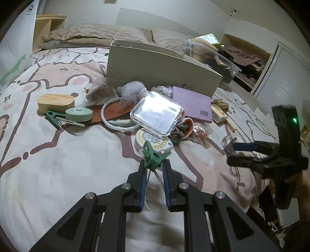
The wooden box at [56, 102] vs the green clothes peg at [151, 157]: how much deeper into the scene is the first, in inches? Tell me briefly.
Around 2.1 in, I think.
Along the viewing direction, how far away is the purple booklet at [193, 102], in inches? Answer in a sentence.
The purple booklet at [193, 102] sits about 9.4 in away.
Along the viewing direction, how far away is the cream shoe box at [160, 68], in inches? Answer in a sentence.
It's roughly 9.0 in from the lens.
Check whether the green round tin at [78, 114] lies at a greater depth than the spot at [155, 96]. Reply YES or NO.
NO
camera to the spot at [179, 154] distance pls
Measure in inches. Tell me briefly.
About 7.4 in.
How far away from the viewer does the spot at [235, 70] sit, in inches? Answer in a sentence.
I'd estimate 22.3 in.
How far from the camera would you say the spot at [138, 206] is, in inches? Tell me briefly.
Estimated at 2.6 in.
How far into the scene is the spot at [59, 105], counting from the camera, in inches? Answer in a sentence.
It's 6.1 in away.
